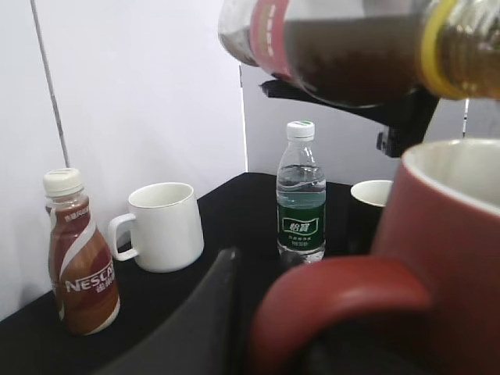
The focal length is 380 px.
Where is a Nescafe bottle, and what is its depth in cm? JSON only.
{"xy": [78, 258], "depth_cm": 36.0}
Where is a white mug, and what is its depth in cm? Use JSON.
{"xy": [164, 226], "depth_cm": 46.4}
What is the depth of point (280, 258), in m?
0.494
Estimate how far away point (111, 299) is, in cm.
38.9
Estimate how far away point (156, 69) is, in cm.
57.2
